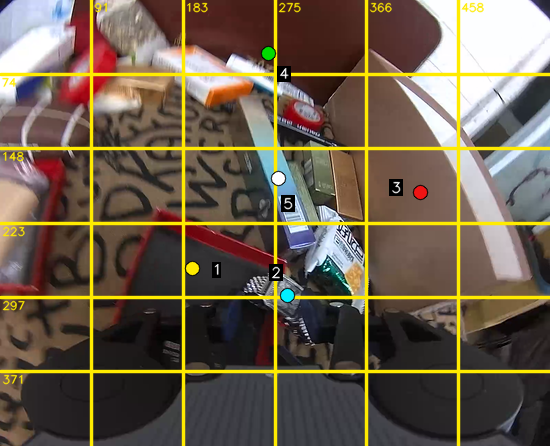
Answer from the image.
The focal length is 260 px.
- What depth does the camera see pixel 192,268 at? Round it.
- Roughly 0.17 m from the viewpoint.
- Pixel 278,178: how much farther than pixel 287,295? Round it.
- 0.03 m farther.
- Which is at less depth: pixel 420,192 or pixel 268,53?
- Closer: pixel 420,192
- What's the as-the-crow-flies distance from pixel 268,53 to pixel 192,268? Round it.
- About 0.29 m.
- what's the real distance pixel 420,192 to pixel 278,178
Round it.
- About 0.11 m apart.
